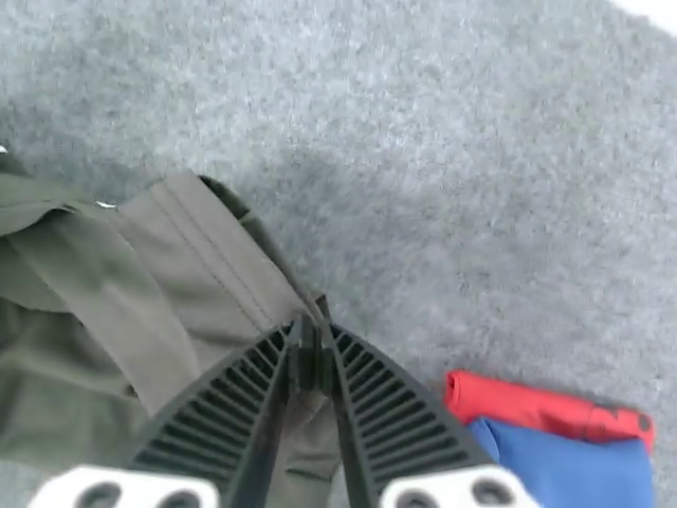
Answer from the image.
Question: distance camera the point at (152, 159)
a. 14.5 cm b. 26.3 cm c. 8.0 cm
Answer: b. 26.3 cm

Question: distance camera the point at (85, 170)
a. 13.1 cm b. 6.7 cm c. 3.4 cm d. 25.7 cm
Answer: d. 25.7 cm

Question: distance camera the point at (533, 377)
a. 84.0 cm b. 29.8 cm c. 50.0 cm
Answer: b. 29.8 cm

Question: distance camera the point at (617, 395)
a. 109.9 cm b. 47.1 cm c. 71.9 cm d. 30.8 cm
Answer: d. 30.8 cm

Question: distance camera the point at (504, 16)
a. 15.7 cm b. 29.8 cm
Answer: b. 29.8 cm

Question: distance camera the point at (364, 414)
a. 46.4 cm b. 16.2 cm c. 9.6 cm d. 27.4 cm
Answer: c. 9.6 cm

